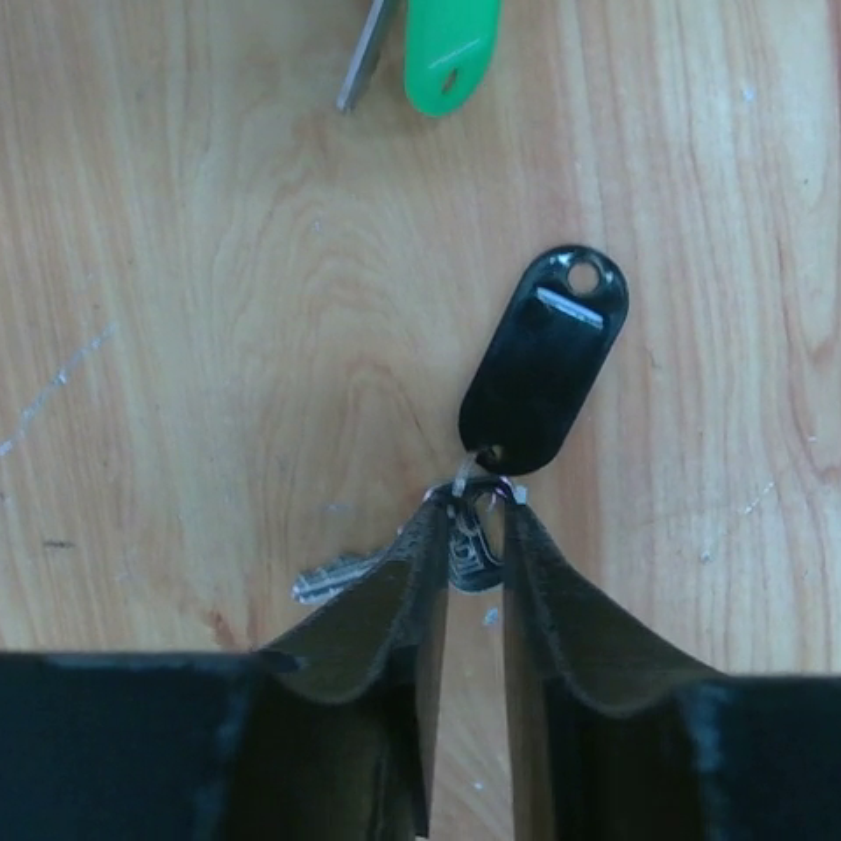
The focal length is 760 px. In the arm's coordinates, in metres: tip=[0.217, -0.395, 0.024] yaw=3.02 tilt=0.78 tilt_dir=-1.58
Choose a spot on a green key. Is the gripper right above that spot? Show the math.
Green key: at (449, 49)
Going straight down, the gripper lands at: (481, 506)
Error right in the picture ≈ -0.004 m
Error up in the picture ≈ 0.085 m
Picture right, in the arm's axes = (cos(yaw), sin(yaw)) = (cos(3.02), sin(3.02)) = (-0.993, 0.121)
Picture up, in the arm's axes = (-sin(yaw), cos(yaw)) = (-0.121, -0.993)
Move = error right × picture right + error up × picture up = -0.004 × (-0.993, 0.121) + 0.085 × (-0.121, -0.993) = (-0.006, -0.085) m
Goal = tip + move = (0.217, -0.395) + (-0.006, -0.085) = (0.211, -0.480) m
Distance to move = √((-0.006)² + (-0.085)²) = 0.085 m
Lined up (within 0.02 m)? 0.085 ≥ 0.02, so no
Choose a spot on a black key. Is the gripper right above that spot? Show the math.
Black key: at (544, 360)
Going straight down, the gripper lands at: (481, 506)
Error right in the picture ≈ 0.013 m
Error up in the picture ≈ 0.031 m
Picture right, in the arm's axes = (cos(yaw), sin(yaw)) = (cos(3.02), sin(3.02)) = (-0.993, 0.121)
Picture up, in the arm's axes = (-sin(yaw), cos(yaw)) = (-0.121, -0.993)
Move = error right × picture right + error up × picture up = 0.013 × (-0.993, 0.121) + 0.031 × (-0.121, -0.993) = (-0.017, -0.029) m
Goal = tip + move = (0.217, -0.395) + (-0.017, -0.029) = (0.200, -0.424) m
Distance to move = √((-0.017)² + (-0.029)²) = 0.034 m
Lined up (within 0.02 m)? 0.034 ≥ 0.02, so no
